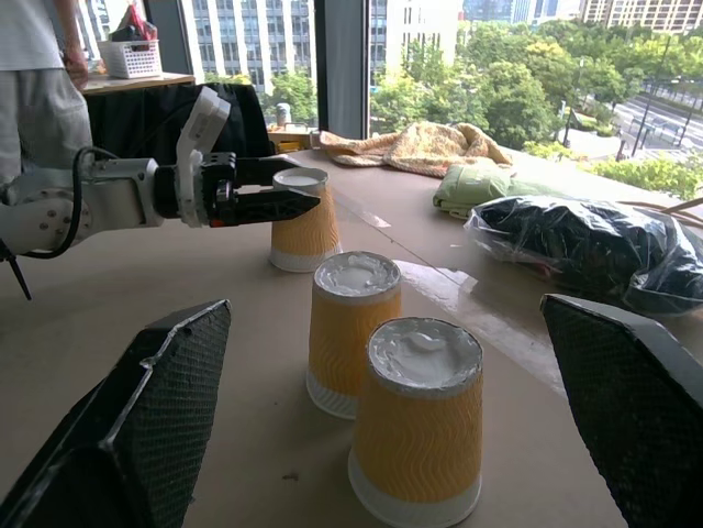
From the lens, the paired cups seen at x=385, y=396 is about 19 cm away.
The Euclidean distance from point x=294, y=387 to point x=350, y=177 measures 44 cm.
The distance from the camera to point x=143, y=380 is 6 cm.
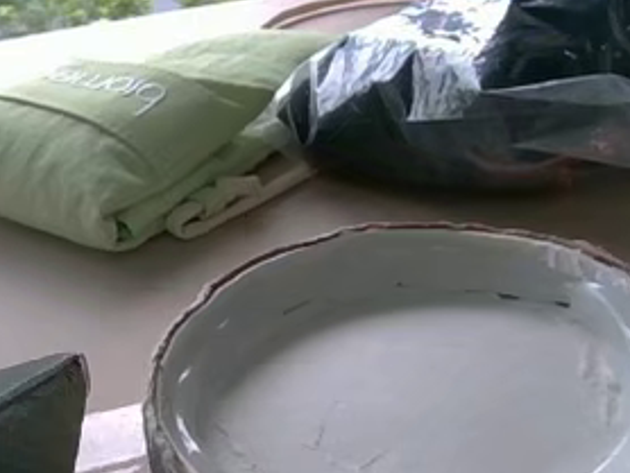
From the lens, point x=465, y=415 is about 8 cm away.
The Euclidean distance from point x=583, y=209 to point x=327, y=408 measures 23 cm.
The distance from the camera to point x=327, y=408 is 8 cm.
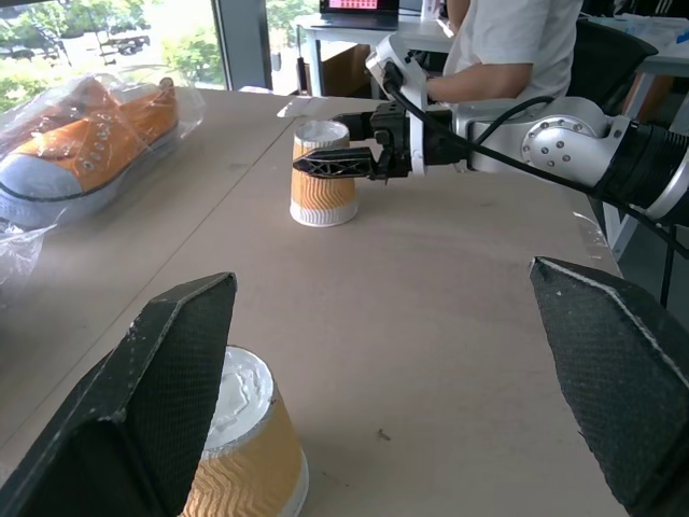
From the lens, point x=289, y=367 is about 29 cm away.
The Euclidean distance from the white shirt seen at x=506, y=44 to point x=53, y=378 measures 91 cm.
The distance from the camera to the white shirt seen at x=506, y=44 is 83 cm.
